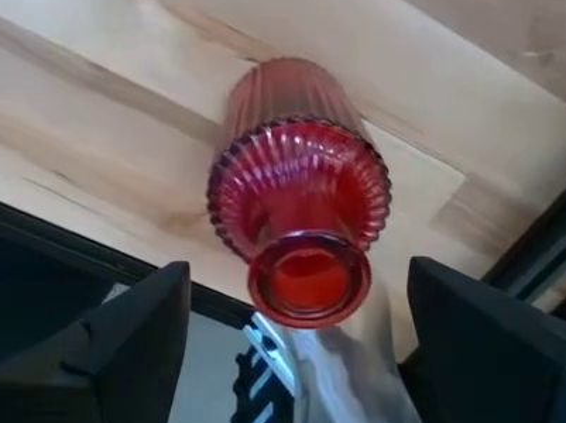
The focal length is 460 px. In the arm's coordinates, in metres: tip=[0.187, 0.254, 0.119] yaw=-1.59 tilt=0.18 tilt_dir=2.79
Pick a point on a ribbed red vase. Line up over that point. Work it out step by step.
Ribbed red vase: at (299, 181)
Where the gripper would land: (301, 252)
Gap right in the picture ≈ 0.000 m
Gap up in the picture ≈ 0.006 m
Picture right, in the arm's axes = (cos(yaw), sin(yaw)) = (cos(-1.59), sin(-1.59)) = (-0.019, -1.000)
Picture up, in the arm's axes = (-sin(yaw), cos(yaw)) = (1.000, -0.019)
Move = gap right · picture right + gap up · picture up = 0.000 · (-0.019, -1.000) + 0.006 · (1.000, -0.019) = (0.006, 0.000) m
Target = tip + move = (0.187, 0.254) + (0.006, 0.000) = (0.193, 0.254) m
Distance to move = √(0.006² + 0.000²) = 0.006 m
Lined up already (within 0.02 m)? 0.006 < 0.02, so yes
